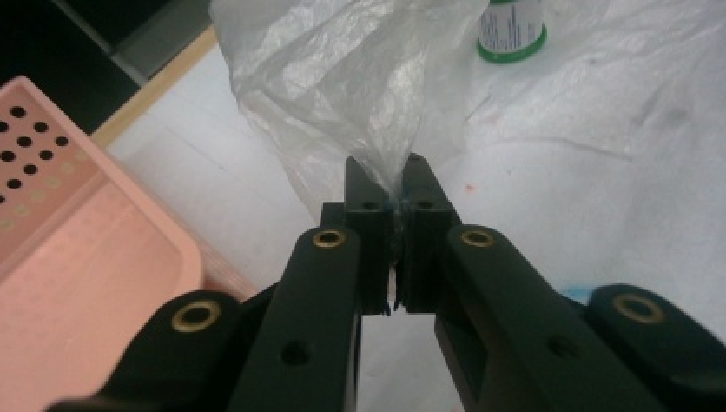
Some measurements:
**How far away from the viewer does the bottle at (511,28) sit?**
approximately 203 mm

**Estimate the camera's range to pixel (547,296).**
approximately 62 mm

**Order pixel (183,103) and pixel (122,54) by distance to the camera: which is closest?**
pixel (183,103)

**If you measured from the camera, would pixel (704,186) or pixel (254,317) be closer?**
pixel (254,317)

